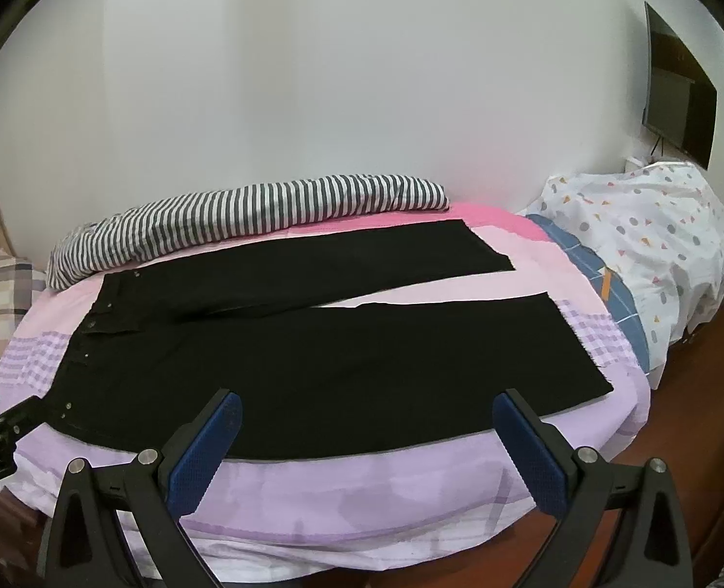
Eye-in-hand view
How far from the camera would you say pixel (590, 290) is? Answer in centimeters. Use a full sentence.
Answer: Relative to the camera, pixel (590, 290) sits at a depth of 49.2 centimeters.
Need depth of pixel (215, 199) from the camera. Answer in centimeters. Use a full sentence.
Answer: The distance between the lens and pixel (215, 199) is 54.3 centimeters.
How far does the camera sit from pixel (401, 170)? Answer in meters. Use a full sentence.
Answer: Pixel (401, 170) sits 0.705 meters from the camera.
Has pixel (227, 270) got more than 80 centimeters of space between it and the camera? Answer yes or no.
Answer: No
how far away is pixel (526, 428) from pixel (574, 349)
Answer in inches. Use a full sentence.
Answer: From pixel (574, 349) to pixel (526, 428) it is 13.0 inches.
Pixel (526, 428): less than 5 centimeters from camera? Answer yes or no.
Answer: No
